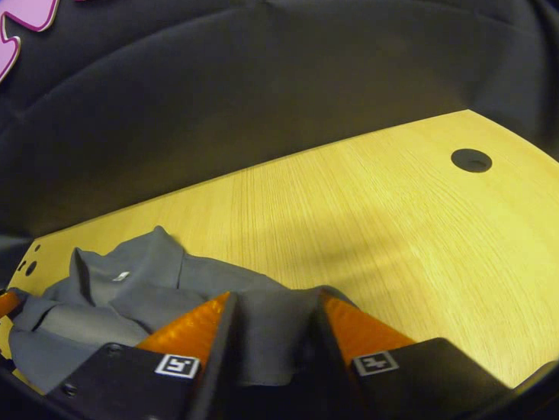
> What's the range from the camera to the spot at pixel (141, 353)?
Approx. 0.064 m.
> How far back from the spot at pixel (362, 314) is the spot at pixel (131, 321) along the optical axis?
Approx. 0.062 m.
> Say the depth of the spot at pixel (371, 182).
Approx. 0.258 m.
